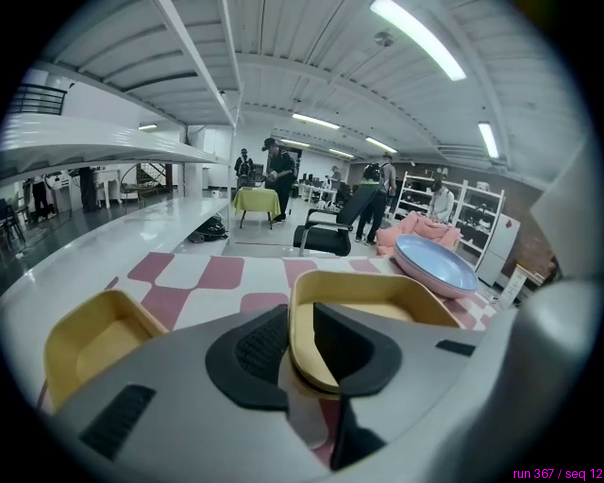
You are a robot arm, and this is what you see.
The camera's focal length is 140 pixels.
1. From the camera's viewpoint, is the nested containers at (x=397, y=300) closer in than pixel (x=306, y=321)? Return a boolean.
False
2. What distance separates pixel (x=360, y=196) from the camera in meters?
About 1.18 meters
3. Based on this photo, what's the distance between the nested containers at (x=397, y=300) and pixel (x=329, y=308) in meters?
About 0.12 meters
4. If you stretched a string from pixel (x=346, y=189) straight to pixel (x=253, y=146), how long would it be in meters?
About 3.79 meters
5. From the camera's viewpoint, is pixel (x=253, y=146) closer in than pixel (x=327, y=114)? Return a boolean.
False
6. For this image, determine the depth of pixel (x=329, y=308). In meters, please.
About 0.09 meters
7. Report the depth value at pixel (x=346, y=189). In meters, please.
About 5.28 meters
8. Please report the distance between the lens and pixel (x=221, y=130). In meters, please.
About 3.70 meters
